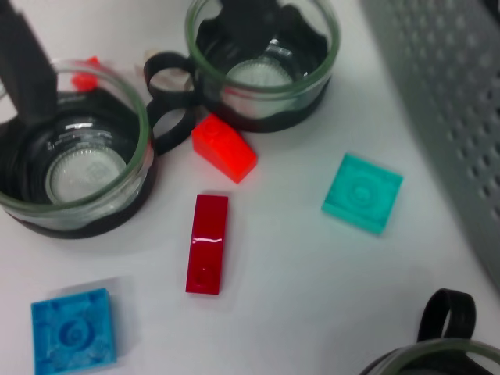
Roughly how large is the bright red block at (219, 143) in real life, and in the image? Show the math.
Real span ≈ 3.5 cm
Edges: (197, 126), (252, 169)
Span in the image = √((252 − 197)² + (169 − 126)²) = 70 px
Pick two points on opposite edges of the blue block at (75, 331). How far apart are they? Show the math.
Real span ≈ 3.2 cm
Edges: (33, 336), (112, 327)
Span in the image = √((112 − 33)² + (336 − 327)²) = 80 px
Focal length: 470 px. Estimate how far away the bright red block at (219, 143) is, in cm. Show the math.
Distance from the camera = focal length × real span ÷ span in the image = 470 × 3.5 ÷ 70 = 23.5 cm
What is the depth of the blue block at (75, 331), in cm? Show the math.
Distance from the camera = focal length × real span ÷ span in the image = 470 × 3.2 ÷ 80 = 18.8 cm
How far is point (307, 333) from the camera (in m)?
0.214
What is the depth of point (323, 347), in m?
0.211
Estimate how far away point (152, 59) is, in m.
0.238
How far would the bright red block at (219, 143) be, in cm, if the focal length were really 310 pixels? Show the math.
Distance from the camera = focal length × real span ÷ span in the image = 310 × 3.5 ÷ 70 = 15.5 cm
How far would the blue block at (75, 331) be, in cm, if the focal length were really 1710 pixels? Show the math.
Distance from the camera = focal length × real span ÷ span in the image = 1710 × 3.2 ÷ 80 = 68.4 cm
